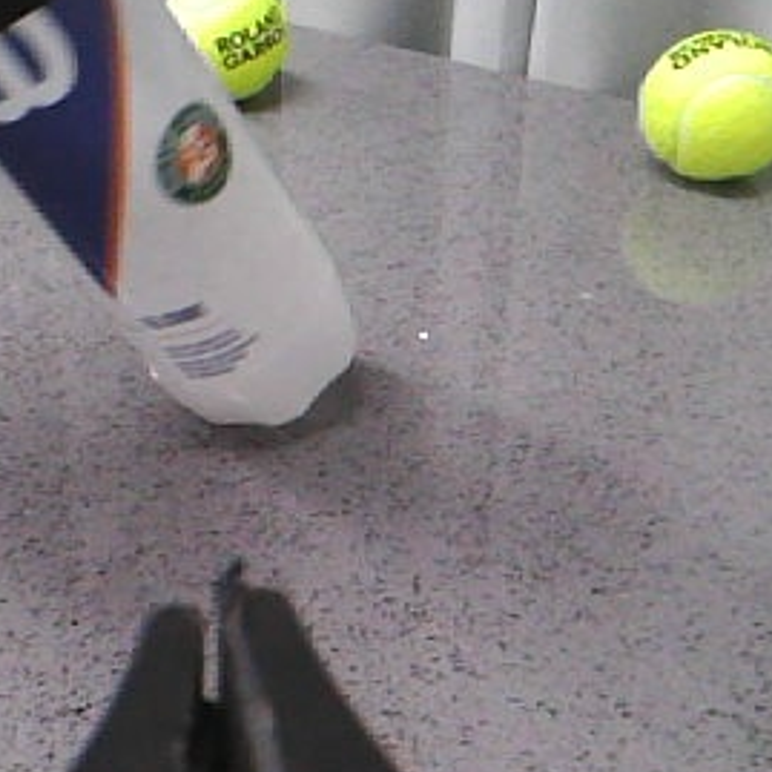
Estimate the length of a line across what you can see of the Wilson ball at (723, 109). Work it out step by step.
Real size ≈ 6.6 cm
Edges: (723, 30), (723, 179)
Apparent size = 179 − 30 = 149 px
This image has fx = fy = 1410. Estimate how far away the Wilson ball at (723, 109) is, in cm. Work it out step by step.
Distance from the camera = focal length × real size / apparent size = 1410 × 6.6 / 149 = 62.5 cm
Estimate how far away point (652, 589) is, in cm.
41.7
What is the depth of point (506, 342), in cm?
53.5
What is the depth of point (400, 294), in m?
0.568
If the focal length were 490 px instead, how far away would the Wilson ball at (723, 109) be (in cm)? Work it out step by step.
Distance from the camera = focal length × real size / apparent size = 490 × 6.6 / 149 = 21.7 cm
